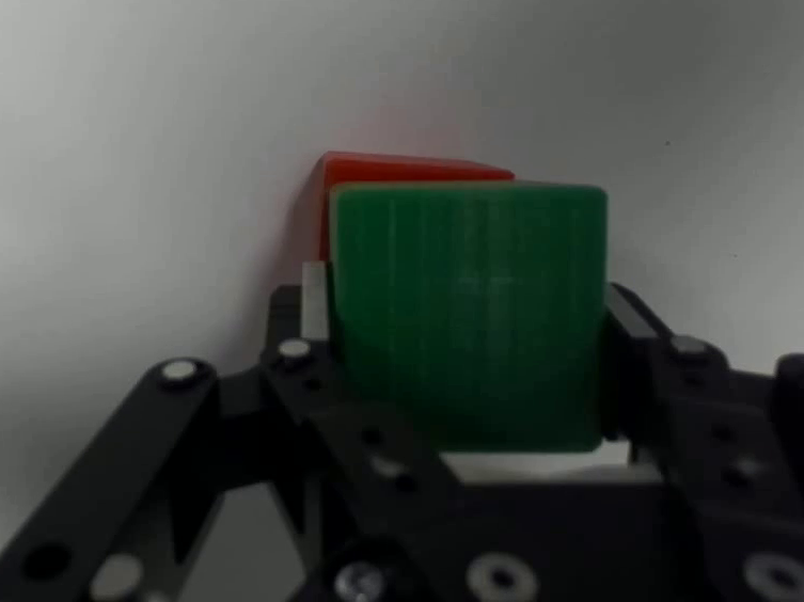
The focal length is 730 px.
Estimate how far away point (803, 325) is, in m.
0.24
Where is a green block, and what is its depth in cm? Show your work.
Location: (464, 258)
Edges: (336, 317), (602, 317)
Size in pixels = 602 - 336 = 266 px
Physical size ~ 5.0 cm
Depth = focal length * physical size / size in pixels = 730 * 5.0 / 266 = 13.7 cm
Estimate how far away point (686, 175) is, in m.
0.24
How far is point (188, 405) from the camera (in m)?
0.11
